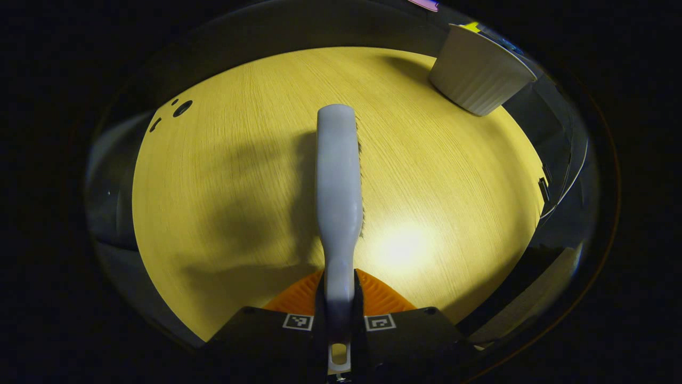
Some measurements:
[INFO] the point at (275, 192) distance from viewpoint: 15.6 centimetres
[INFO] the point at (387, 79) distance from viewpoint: 23.6 centimetres
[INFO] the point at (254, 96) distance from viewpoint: 18.6 centimetres
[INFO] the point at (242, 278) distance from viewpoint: 13.0 centimetres
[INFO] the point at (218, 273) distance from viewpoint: 12.5 centimetres
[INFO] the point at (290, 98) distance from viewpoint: 19.1 centimetres
